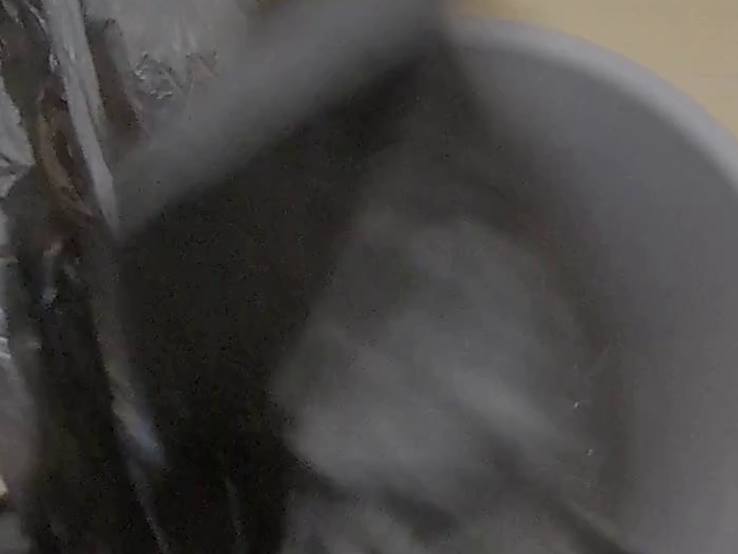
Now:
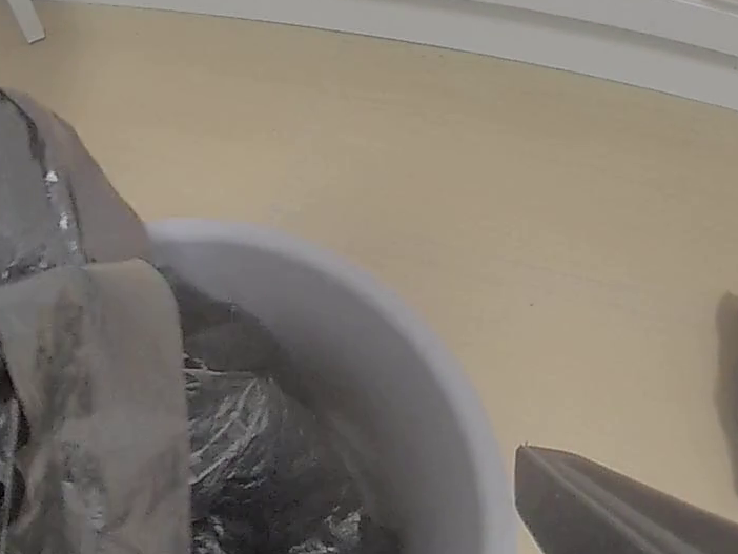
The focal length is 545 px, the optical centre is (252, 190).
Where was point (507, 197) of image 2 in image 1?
[602, 1]
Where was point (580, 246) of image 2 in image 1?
[691, 41]
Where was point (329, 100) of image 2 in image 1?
out of view
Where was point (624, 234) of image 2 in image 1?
[732, 23]
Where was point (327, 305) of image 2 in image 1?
[526, 99]
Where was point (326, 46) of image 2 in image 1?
out of view
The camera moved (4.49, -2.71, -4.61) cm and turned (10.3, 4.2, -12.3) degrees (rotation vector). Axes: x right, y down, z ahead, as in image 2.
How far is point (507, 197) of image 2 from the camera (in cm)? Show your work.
In image 1: (602, 1)
Lens distortion: too large to triangulate
Depth by eye ≈ 48.0 cm
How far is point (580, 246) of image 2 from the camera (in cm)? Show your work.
In image 1: (691, 41)
Lens distortion: too large to triangulate
Depth by eye ≈ 43.9 cm
